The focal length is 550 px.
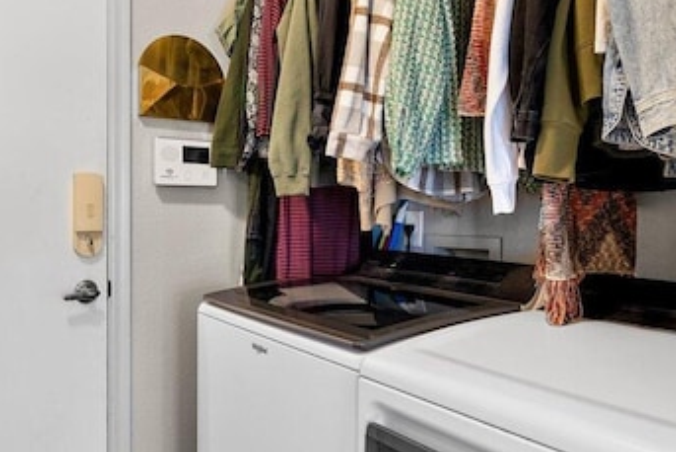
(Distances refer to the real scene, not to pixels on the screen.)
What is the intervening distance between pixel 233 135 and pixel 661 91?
1.24 meters

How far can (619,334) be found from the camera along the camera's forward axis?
3.55 ft

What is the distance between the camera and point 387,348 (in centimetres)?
100

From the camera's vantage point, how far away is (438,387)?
838 millimetres

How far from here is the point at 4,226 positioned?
1.49 meters

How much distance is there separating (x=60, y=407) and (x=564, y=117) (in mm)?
1564

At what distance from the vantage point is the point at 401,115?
1230mm

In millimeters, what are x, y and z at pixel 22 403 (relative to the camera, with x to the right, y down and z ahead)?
(-924, 518, 1529)

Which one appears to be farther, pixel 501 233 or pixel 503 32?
pixel 501 233

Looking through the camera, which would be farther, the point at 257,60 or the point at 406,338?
the point at 257,60

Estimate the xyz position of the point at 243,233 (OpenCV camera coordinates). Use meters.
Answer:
(-0.36, 0.03, 2.00)

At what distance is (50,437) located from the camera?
1.58 metres

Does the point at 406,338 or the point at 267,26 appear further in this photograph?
the point at 267,26

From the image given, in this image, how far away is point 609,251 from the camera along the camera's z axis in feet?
4.40

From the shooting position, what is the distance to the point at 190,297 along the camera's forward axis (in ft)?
6.15

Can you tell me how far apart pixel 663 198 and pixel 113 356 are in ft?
5.20

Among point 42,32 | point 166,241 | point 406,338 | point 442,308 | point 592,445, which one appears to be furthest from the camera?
point 166,241

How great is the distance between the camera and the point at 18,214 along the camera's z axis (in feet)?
4.97

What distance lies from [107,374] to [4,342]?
322 mm

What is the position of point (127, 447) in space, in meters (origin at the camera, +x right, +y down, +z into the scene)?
(-0.69, 0.71, 1.72)

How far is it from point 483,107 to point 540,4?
0.23m

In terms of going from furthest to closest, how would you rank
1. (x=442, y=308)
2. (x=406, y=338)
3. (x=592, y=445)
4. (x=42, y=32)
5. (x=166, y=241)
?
(x=166, y=241) → (x=42, y=32) → (x=442, y=308) → (x=406, y=338) → (x=592, y=445)

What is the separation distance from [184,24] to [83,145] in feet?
1.80
